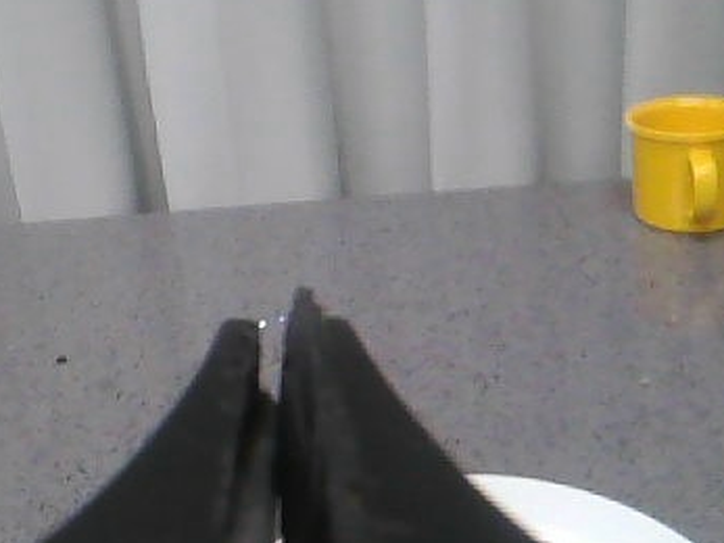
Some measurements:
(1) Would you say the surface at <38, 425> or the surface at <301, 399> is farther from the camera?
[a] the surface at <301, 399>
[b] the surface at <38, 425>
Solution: b
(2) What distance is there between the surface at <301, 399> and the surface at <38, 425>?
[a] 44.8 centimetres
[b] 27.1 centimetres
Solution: a
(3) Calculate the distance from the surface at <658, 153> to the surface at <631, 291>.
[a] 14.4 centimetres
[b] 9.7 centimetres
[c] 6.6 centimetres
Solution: b
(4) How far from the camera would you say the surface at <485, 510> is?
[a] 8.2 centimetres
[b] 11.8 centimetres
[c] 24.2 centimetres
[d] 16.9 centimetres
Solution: a
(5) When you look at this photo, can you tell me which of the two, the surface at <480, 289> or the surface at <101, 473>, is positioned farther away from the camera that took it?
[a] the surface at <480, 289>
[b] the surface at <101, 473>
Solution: a
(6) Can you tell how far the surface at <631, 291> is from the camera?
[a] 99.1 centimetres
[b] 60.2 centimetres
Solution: b
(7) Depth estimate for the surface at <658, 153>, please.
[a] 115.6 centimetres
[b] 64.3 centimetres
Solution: b
